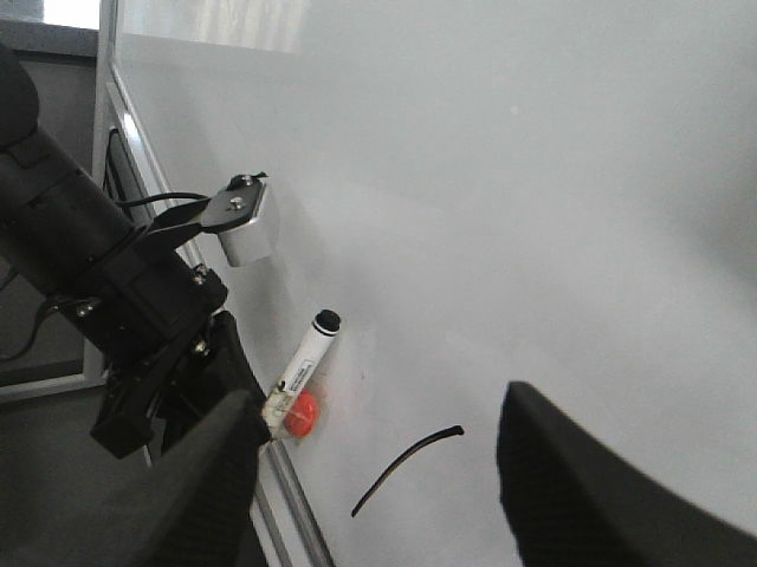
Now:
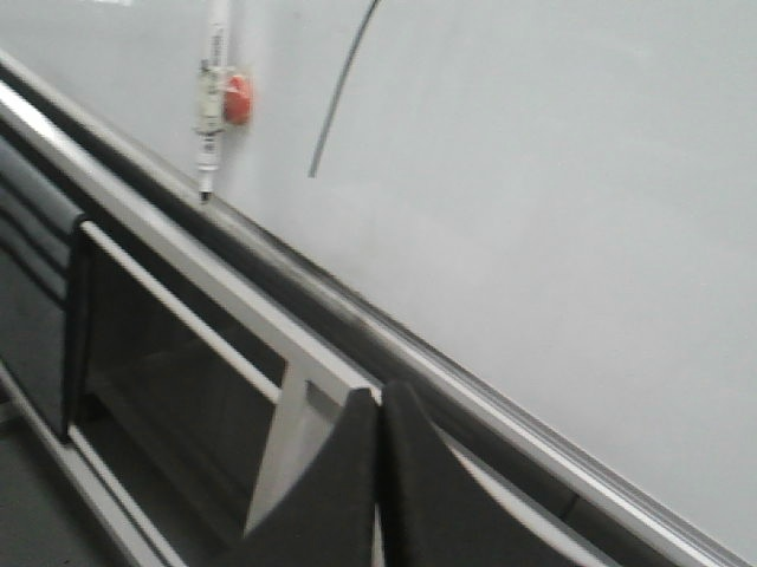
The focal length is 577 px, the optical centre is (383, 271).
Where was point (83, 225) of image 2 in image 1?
hidden
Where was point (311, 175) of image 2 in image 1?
[353, 515]
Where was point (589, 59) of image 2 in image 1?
out of view
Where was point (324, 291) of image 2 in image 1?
out of view
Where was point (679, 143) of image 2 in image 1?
out of view
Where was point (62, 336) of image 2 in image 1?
hidden
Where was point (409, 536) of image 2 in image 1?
on the gripper
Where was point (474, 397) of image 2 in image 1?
out of view
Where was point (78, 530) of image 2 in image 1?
hidden
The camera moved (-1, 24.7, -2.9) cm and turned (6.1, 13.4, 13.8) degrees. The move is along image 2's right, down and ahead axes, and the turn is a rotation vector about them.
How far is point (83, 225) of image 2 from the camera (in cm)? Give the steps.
Match in image 1: hidden, so can't triangulate
Depth by eye ≈ 55.6 cm
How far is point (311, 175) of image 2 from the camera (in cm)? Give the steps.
Match in image 1: (353, 515)
Lens distortion: small
Without the rotation = (353, 515) rotated by (-6.1, -13.4, -13.8) degrees = (283, 616)
Disparity in y = 616 - 175 = 441 px
Pixels from centre = 616 - 271 = 345 px
Depth = (focal length · move down - pixels from centre · move ahead) / disparity = (577 · 24.7 - 345 · (-2.9)) / 441 = (14251.9 - (-1000.5)) / 441 = 15252.4 / 441 = 34.6 cm
